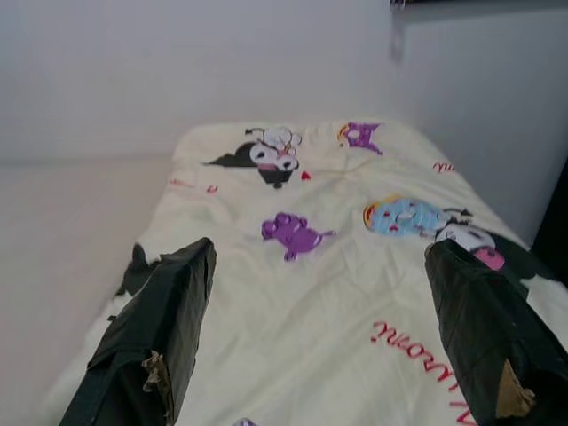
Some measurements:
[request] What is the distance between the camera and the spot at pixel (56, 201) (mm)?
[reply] 790 mm
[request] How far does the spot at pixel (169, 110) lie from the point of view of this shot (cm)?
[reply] 90 cm
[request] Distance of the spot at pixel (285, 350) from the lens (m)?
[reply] 0.39 m
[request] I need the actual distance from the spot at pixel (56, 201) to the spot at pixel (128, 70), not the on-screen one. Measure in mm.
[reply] 347 mm
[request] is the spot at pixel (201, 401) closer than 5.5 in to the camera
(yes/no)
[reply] No
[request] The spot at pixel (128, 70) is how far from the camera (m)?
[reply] 0.85 m
